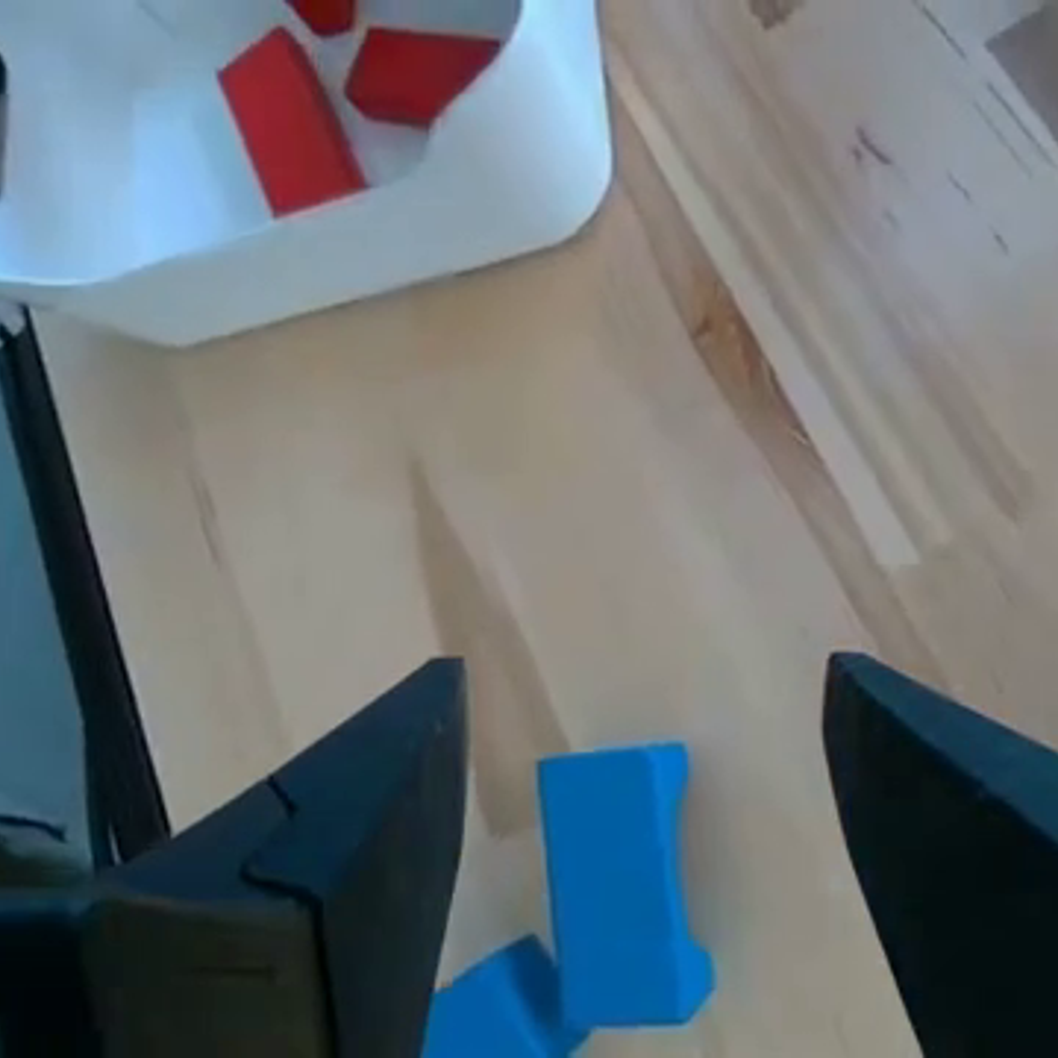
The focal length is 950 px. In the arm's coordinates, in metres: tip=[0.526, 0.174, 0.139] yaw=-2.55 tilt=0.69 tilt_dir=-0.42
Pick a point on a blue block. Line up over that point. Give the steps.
Blue block: at (636, 959)
Where the gripper would land: (833, 713)
Gap right in the image ~ -0.039 m
Gap up in the image ~ -0.053 m
Image right, in the arm's axes = (cos(yaw), sin(yaw)) = (cos(-2.55), sin(-2.55)) = (-0.830, -0.558)
Image up, in the arm's axes = (-sin(yaw), cos(yaw)) = (0.558, -0.830)
Move = gap right * image right + gap up * image up = -0.039 * (-0.830, -0.558) + (-0.053) * (0.558, -0.830) = (0.003, 0.066) m
New position = tip + move = (0.526, 0.174) + (0.003, 0.066) = (0.529, 0.240) m
Length of the move = sqrt(0.003**2 + 0.066**2) = 0.066 m
Already lined up (within 0.02 m)? 0.066 >= 0.02, so no
